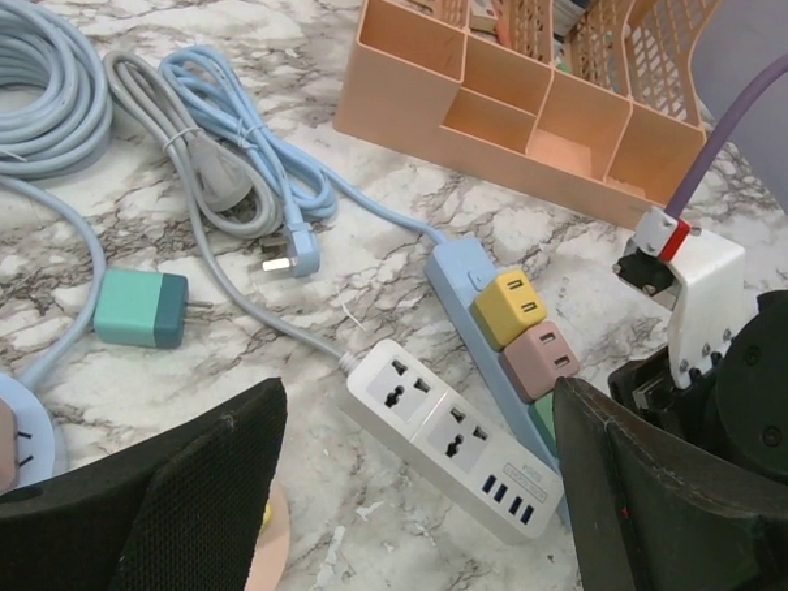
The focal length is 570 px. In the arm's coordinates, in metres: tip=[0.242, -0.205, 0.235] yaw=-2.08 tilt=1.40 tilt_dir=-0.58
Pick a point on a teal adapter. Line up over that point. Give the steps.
Teal adapter: at (141, 309)
Where the gripper would land: (297, 525)
Error right in the image: about -0.106 m
Error up in the image: about 0.110 m
Image right, in the arm's axes = (cos(yaw), sin(yaw)) = (cos(-2.08), sin(-2.08)) = (-0.487, -0.873)
Image up, in the arm's axes = (-sin(yaw), cos(yaw)) = (0.873, -0.487)
Move = error right * image right + error up * image up = -0.106 * (-0.487, -0.873) + 0.110 * (0.873, -0.487) = (0.148, 0.039) m
New position = tip + move = (0.242, -0.205) + (0.148, 0.039) = (0.390, -0.166) m
Length of the move = sqrt(0.148^2 + 0.039^2) = 0.153 m
Lined up before the move (within 0.02 m)? 0.153 >= 0.02, so no
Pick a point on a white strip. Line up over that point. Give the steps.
White strip: at (450, 436)
Where the gripper would land: (297, 525)
Error right in the image: about 0.085 m
Error up in the image: about 0.053 m
Image right, in the arm's axes = (cos(yaw), sin(yaw)) = (cos(-2.08), sin(-2.08)) = (-0.487, -0.873)
Image up, in the arm's axes = (-sin(yaw), cos(yaw)) = (0.873, -0.487)
Move = error right * image right + error up * image up = 0.085 * (-0.487, -0.873) + 0.053 * (0.873, -0.487) = (0.005, -0.100) m
New position = tip + move = (0.242, -0.205) + (0.005, -0.100) = (0.247, -0.305) m
Length of the move = sqrt(0.005^2 + (-0.100)^2) = 0.100 m
Lined up before the move (within 0.02 m)? 0.100 >= 0.02, so no
